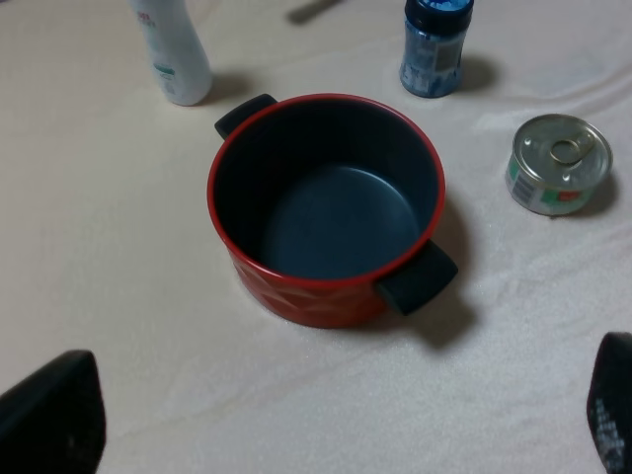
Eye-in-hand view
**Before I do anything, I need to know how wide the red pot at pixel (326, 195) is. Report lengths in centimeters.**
13.6 cm

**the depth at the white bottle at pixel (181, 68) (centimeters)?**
45.8 cm

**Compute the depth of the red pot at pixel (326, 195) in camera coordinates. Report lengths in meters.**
0.438 m

